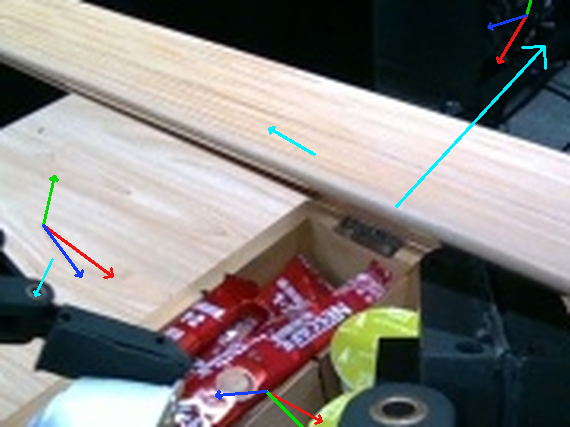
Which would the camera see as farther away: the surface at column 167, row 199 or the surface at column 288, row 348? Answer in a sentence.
Out of the surface at column 167, row 199 and the surface at column 288, row 348, the one further from the camera is the surface at column 167, row 199.
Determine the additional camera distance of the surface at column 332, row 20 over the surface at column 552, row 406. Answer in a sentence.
Along the optical axis, the surface at column 332, row 20 is offset behind the surface at column 552, row 406 by 55.0 inches.
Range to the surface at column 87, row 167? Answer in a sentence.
The range from the camera to the surface at column 87, row 167 is 22.8 inches.
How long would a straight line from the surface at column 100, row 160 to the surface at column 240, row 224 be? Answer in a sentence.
The direct distance between the surface at column 100, row 160 and the surface at column 240, row 224 works out to 6.2 inches.
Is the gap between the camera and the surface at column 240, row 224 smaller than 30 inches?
yes
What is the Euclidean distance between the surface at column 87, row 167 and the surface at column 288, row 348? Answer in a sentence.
The straight-line distance between the surface at column 87, row 167 and the surface at column 288, row 348 is 13.5 inches.
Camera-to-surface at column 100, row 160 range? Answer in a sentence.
The distance between the lens and the surface at column 100, row 160 is 23.0 inches.
